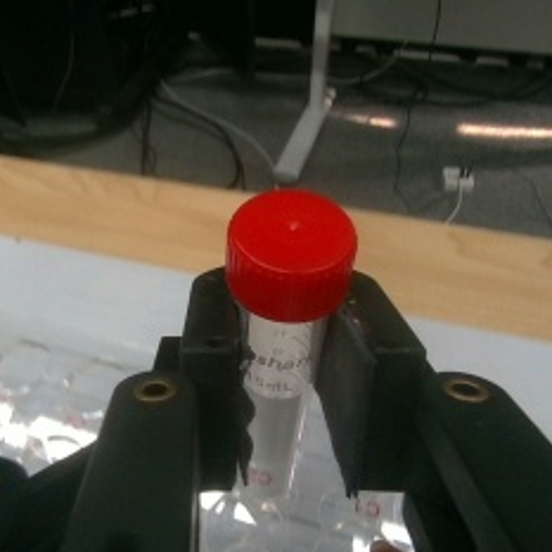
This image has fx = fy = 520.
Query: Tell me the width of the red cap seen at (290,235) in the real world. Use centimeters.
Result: 1.7 cm
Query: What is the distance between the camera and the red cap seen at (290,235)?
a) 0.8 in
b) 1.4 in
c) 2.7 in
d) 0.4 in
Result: c
